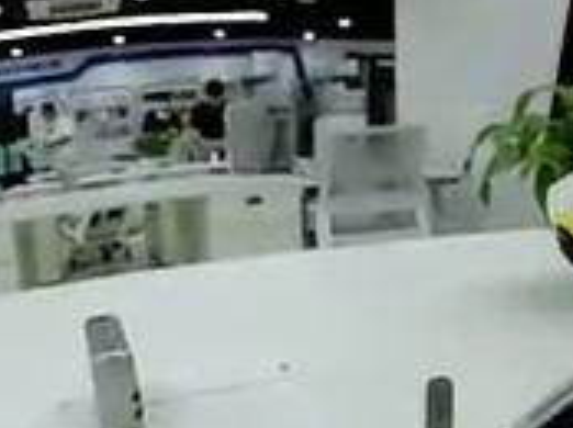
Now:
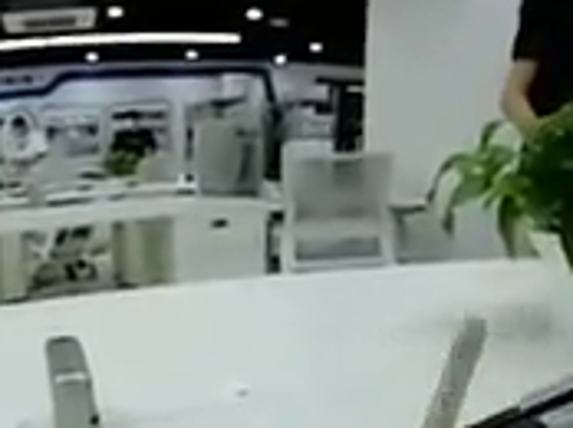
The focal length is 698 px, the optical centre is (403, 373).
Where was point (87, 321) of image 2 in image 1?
[125, 300]
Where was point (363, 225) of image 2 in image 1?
[399, 198]
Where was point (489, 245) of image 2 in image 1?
[526, 213]
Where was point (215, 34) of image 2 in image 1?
[242, 13]
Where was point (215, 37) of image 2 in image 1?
[242, 16]
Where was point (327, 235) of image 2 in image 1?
[363, 209]
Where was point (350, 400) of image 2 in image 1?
[392, 371]
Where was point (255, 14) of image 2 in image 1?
out of view
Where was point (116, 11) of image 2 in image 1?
out of view
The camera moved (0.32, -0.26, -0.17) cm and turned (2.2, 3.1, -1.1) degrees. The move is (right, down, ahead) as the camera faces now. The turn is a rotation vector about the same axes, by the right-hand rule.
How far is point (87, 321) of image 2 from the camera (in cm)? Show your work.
In image 1: (125, 300)
Lens distortion: too large to triangulate
Depth ≈ 87.6 cm
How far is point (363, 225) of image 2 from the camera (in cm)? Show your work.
In image 1: (399, 198)
Lens distortion: small
With the camera's turn undone = (399, 198) rotated by (-2.2, -3.1, 1.1) degrees = (364, 226)
Parallax in x = 364 - 363 = 1 px, too small to triangulate
Depth ≈ 291.8 cm
